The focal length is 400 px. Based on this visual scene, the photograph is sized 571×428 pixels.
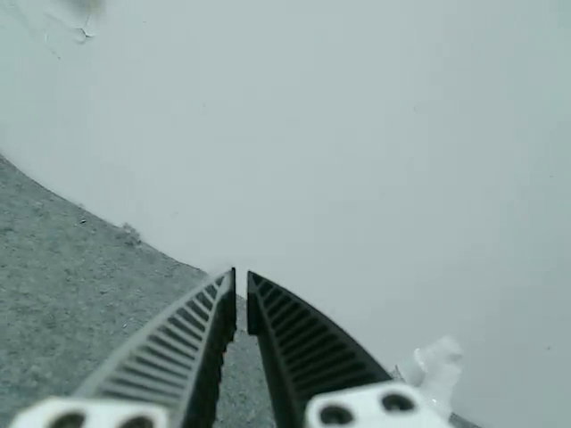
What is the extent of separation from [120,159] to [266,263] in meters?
0.193

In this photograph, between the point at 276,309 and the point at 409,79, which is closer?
the point at 276,309

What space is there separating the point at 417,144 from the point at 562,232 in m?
0.165

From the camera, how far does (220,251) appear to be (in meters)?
0.452

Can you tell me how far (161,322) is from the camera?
99 millimetres

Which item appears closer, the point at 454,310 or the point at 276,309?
the point at 276,309

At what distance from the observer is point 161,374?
83mm

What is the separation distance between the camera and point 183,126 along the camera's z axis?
413 millimetres

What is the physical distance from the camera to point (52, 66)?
413mm

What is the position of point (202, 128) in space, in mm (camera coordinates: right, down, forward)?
(-76, -85, 412)

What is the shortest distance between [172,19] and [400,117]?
234 mm

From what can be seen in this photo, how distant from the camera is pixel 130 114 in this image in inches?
16.41

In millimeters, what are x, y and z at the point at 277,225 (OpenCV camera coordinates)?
(0, 14, 436)

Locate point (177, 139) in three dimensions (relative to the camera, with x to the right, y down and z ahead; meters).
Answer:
(-0.104, -0.075, 0.419)

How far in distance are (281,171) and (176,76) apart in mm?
140

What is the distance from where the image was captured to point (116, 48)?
39.9 cm

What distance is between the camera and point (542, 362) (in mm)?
434

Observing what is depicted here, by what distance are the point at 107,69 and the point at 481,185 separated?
38.6 centimetres

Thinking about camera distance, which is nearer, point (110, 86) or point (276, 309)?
point (276, 309)

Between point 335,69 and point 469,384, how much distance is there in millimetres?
376

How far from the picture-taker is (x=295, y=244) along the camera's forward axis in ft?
1.448
